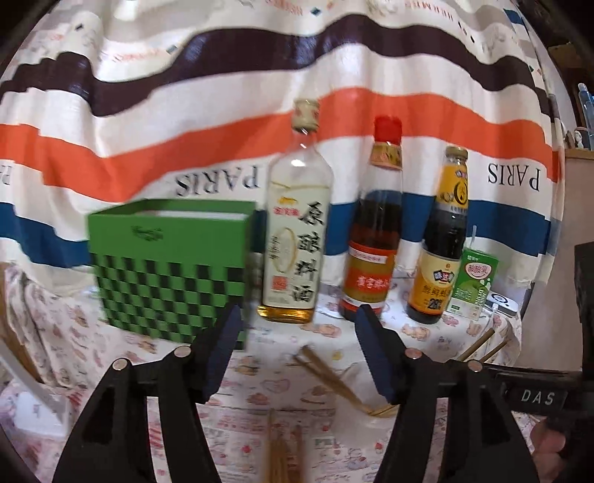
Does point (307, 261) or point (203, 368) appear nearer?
point (203, 368)

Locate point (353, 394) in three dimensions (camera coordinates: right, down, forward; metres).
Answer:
(0.059, 0.149, 0.193)

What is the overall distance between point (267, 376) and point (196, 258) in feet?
0.565

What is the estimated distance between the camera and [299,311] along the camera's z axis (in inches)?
10.23

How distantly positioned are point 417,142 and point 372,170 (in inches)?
3.28

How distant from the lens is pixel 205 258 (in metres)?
0.176

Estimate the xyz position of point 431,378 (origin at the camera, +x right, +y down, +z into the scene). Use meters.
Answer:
(0.048, 0.046, 0.060)

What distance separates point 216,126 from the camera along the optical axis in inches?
9.27

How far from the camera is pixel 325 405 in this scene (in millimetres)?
275

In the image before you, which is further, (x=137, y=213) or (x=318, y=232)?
(x=137, y=213)

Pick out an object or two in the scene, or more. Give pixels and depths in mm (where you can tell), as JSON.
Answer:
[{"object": "green checked box", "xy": [167, 268], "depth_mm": 176}, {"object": "desk", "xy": [111, 357]}]

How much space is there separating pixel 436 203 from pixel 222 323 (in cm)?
28.2

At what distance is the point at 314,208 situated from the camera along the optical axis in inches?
8.86

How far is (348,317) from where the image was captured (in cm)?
27.9

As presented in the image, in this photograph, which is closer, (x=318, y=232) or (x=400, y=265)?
(x=318, y=232)

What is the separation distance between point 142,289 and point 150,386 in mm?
152

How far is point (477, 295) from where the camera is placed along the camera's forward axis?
0.891 feet

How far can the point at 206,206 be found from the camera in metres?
0.289
